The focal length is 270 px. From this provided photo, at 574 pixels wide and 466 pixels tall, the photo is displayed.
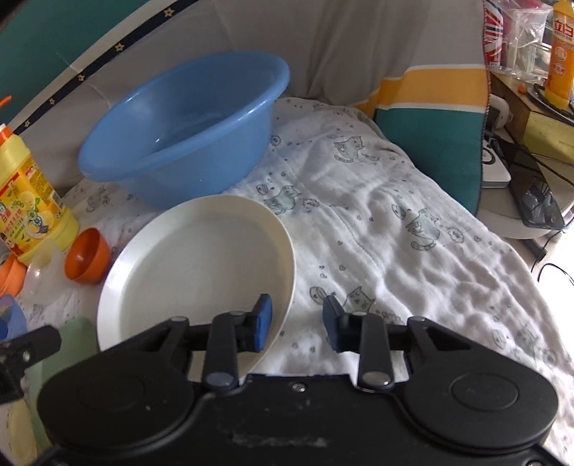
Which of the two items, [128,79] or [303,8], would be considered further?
[128,79]

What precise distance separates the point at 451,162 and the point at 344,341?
286 mm

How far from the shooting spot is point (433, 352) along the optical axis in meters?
0.06

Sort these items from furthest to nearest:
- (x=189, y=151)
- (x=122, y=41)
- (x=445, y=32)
(x=122, y=41) → (x=445, y=32) → (x=189, y=151)

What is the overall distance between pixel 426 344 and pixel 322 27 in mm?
432

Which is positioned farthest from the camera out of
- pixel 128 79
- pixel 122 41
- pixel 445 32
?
pixel 128 79

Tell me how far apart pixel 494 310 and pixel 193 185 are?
283 millimetres

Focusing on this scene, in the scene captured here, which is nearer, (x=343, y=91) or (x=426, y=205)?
(x=426, y=205)

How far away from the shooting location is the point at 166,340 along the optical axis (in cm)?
7.1

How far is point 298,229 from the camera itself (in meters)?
0.23

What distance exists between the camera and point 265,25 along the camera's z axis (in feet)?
1.01

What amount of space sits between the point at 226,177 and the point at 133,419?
0.25 m

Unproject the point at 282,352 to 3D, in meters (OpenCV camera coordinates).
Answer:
(-0.010, 0.075, 0.162)

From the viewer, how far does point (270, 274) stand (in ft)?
0.63

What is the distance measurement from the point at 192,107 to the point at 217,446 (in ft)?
1.46

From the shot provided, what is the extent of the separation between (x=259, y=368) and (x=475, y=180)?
30.0 cm

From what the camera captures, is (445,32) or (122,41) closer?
(445,32)

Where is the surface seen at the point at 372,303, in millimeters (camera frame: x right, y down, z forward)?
(51, 45, 171)

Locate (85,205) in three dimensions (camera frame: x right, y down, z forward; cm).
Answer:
(-34.0, -5.0, 32.6)

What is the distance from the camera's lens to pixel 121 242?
10.39 inches

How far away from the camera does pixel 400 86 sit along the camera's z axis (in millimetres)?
316

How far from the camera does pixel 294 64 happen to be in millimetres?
363

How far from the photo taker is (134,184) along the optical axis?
0.732ft
